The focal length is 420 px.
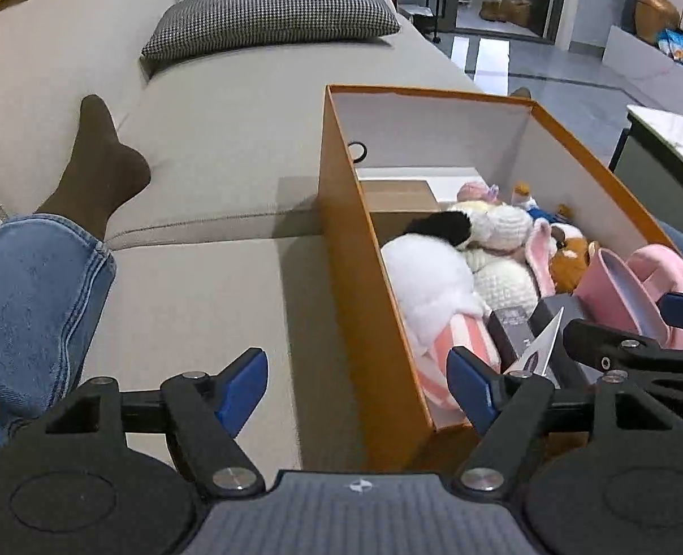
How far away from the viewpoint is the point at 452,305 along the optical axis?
0.785ft

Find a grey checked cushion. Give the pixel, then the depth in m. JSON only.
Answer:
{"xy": [273, 14], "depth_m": 0.735}

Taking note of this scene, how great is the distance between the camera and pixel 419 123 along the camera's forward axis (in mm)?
370

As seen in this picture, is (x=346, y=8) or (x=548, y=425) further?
(x=346, y=8)

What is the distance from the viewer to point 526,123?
0.373 metres

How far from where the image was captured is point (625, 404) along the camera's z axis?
0.075 meters

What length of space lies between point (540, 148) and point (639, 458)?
1.202ft

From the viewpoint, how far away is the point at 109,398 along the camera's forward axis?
8.2 cm

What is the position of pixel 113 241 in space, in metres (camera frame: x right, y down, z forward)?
(-0.224, -0.033, 0.366)

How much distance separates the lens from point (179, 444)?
0.072 metres

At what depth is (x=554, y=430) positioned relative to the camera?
0.275 ft

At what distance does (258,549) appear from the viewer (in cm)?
4.7

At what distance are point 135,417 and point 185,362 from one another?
206 mm

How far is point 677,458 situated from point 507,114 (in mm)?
384

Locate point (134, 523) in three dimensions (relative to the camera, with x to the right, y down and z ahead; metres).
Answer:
(-0.030, 0.036, 0.047)

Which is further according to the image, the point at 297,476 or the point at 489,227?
the point at 489,227

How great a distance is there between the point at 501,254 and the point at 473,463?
24.9 centimetres

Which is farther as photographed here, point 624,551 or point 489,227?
point 489,227

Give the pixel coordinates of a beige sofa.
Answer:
[222, 150]
